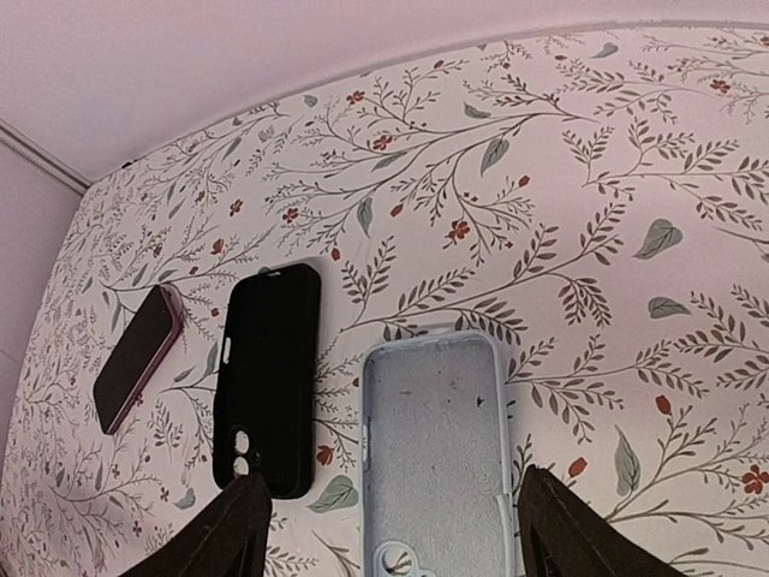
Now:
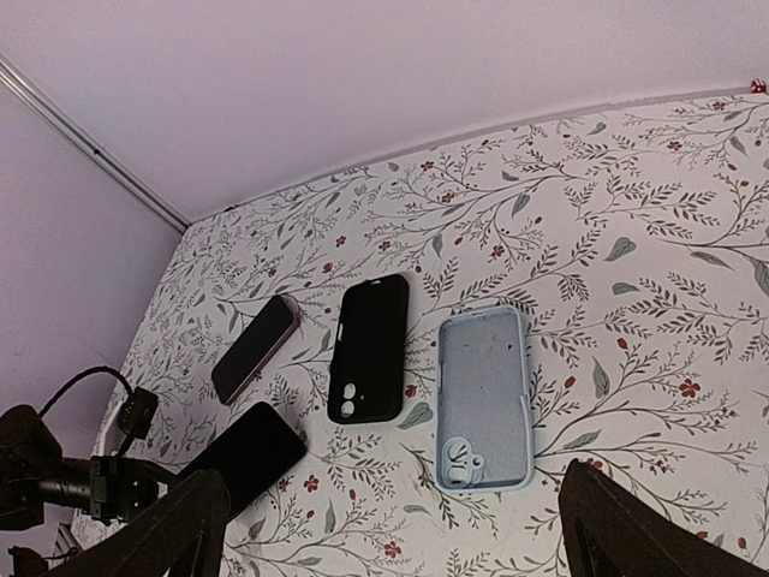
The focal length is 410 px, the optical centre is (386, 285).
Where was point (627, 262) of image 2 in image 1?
[670, 263]
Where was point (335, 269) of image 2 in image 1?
[227, 250]
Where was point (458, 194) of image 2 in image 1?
[398, 136]
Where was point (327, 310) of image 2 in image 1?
[214, 312]
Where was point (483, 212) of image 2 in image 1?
[436, 165]
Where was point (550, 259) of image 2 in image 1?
[546, 248]
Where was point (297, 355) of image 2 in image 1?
[179, 375]
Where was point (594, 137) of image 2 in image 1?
[602, 62]
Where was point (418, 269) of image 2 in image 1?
[336, 255]
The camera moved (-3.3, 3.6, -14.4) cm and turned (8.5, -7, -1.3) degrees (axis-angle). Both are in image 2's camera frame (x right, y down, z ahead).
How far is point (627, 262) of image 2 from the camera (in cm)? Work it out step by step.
Same point in image 1: (670, 263)
Lens distortion: too large to triangulate
Estimated depth ≈ 30.3 cm
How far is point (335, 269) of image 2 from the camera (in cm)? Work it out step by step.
Same point in image 1: (227, 250)
Lens distortion: too large to triangulate
Estimated depth ≈ 48.9 cm
